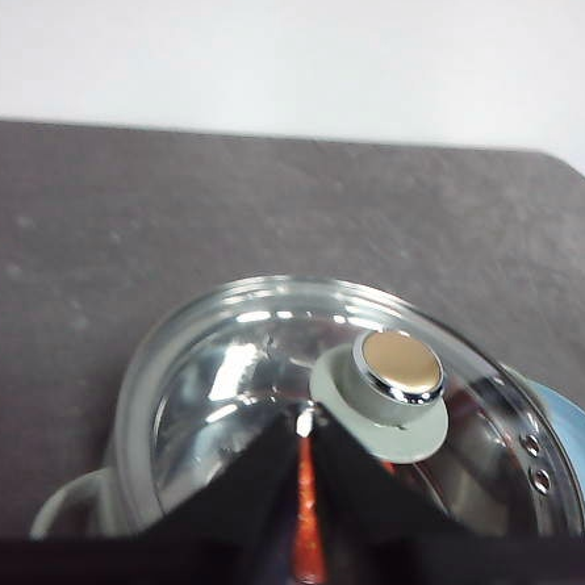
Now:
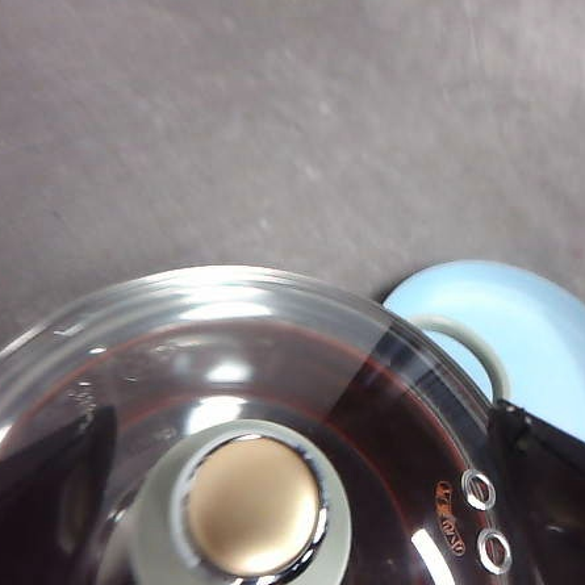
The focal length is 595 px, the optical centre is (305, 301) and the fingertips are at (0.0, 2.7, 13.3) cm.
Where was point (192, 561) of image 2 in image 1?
[367, 376]
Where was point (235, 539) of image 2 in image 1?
[392, 372]
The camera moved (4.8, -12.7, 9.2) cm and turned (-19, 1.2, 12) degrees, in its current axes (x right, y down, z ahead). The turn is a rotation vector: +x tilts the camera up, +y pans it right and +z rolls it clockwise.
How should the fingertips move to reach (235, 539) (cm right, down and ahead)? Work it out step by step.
Same point in image 1: (392, 372)
Lens distortion: small
Without the rotation = (392, 372) rotated by (19, -1.2, -12) degrees = (373, 155)
Parallax in y = 155 − 539 = -384 px
Pixels from centre = 155 − 301 = -146 px
Depth = (focal length × move down − pixels from centre × move ahead) / parallax = (595 × (-12.7) − (-146) × 9.2) / (-384) = (-7556.5 − (-1343.2)) / (-384) = -6213.3 / (-384) = 16.2 cm
Right of the camera = (x − centre x) × depth / focal length = (235 − 305) × 16.2 / 595 = -1.9 cm
Down from the camera = (y − centre y) × depth / focal length = (539 − 301) × 16.2 / 595 = 6.5 cm
Offset = (right, down, depth) − fingertips = (-1.9, 6.5, 16.2) − (0.0, 2.7, 13.3) = (-1.9, 3.8, 2.9) cm
Between the fingers? no
